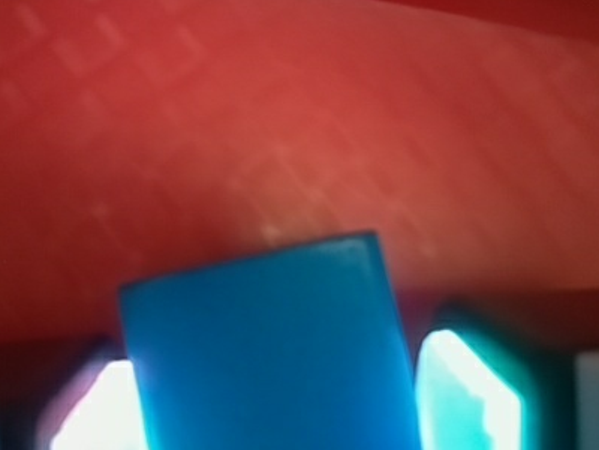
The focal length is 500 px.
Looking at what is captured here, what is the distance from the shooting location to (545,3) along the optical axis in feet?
0.254

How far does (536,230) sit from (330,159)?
0.035 metres

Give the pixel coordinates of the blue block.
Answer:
(276, 407)

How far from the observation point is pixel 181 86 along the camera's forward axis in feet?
0.226

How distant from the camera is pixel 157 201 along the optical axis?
6.9 cm

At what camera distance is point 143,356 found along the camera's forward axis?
61 mm

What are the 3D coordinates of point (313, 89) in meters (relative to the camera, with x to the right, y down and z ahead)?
(0.002, -0.020, 0.072)

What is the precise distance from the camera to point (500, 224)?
3.04 inches

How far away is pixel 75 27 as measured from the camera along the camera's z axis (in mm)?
66

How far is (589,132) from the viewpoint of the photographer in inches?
3.14

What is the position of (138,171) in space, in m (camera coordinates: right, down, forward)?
(-0.022, -0.007, 0.068)

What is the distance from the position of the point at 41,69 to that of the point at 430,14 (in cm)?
5.9

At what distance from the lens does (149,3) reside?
2.69 inches
